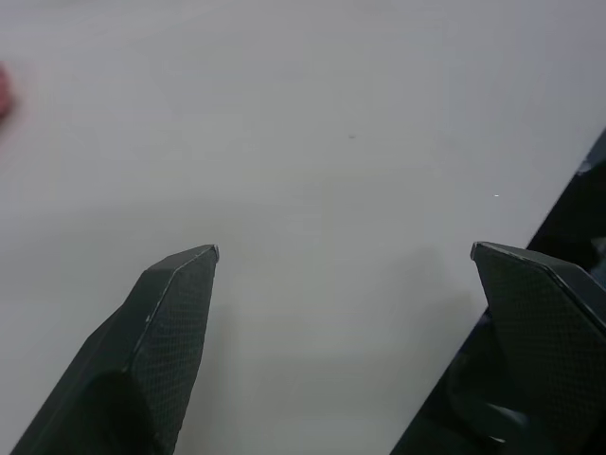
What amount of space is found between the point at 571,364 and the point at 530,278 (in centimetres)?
1.7

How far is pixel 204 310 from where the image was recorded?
0.288 ft

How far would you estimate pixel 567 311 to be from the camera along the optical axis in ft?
0.211

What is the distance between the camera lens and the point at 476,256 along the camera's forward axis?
9.9 centimetres

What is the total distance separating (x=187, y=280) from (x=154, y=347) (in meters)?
0.019

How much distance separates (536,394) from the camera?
0.236 ft

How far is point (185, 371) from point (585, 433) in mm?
71

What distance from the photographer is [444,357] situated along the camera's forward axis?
11.2cm

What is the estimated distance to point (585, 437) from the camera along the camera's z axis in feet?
0.199

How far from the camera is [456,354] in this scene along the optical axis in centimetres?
11.3

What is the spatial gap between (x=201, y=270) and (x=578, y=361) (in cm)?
7.6

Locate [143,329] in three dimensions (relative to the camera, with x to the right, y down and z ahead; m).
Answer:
(-0.026, 0.016, 0.060)

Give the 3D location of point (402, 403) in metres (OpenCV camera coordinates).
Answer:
(0.029, 0.050, 0.107)

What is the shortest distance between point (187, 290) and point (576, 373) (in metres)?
0.073

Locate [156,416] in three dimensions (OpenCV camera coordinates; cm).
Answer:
(-2.4, 3.1, 6.1)

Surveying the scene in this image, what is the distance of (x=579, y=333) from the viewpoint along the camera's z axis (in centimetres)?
6.2

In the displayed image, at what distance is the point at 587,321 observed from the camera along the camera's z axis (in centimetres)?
6.0
